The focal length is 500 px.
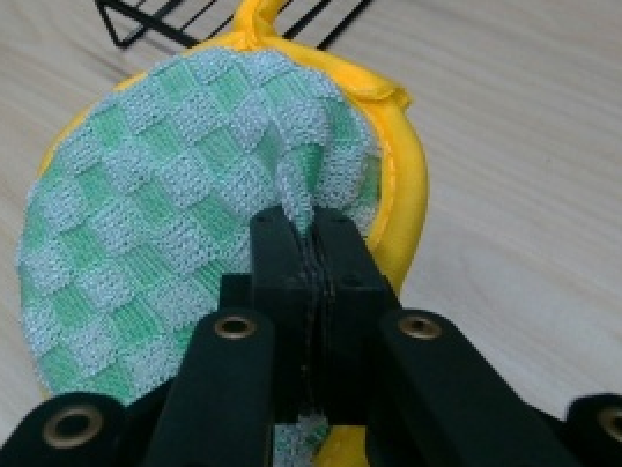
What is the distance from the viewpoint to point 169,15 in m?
0.318

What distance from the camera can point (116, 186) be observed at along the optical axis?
0.430 ft

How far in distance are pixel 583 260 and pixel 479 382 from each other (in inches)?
8.03

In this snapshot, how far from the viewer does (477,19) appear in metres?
0.313

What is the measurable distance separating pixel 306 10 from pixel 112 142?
8.72 inches

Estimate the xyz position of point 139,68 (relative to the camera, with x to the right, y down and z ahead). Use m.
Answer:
(-0.105, -0.102, 0.296)

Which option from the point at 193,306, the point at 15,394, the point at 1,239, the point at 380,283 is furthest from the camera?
the point at 1,239

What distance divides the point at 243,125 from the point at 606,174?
211mm

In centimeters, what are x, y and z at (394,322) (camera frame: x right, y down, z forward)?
(1.2, 1.3, 7.5)

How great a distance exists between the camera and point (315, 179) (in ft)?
0.379

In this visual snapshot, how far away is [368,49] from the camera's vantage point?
30.2 cm

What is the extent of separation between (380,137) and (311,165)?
35mm

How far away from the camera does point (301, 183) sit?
108mm

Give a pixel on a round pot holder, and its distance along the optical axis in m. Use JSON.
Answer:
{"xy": [190, 204], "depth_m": 0.122}

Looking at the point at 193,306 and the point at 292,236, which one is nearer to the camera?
the point at 292,236

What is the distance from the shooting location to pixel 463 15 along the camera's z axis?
0.315 m

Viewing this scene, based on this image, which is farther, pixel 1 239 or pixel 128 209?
pixel 1 239

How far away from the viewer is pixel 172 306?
0.385 ft
